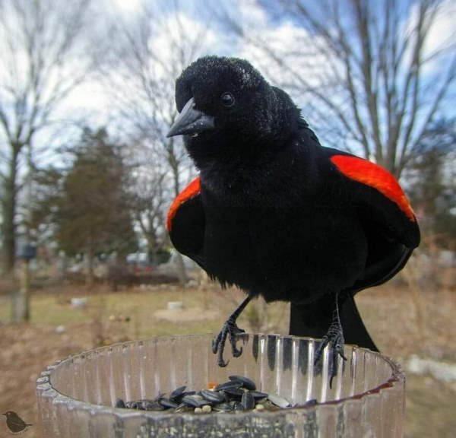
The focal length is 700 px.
> How long is the sunflower seed at <244, 381> please, in cm? Format: JSON
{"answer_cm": 1.1}
> Quick one: depth of the sunflower seed at <244, 381>, in cm? Format: JSON
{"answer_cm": 25.0}
> How long would the black seed at <229, 385> be if I held it up to a ruler, in cm? Format: JSON
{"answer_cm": 1.0}
> In the real world, how long is the pile of seeds, in cm? Format: JSON
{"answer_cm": 6.9}
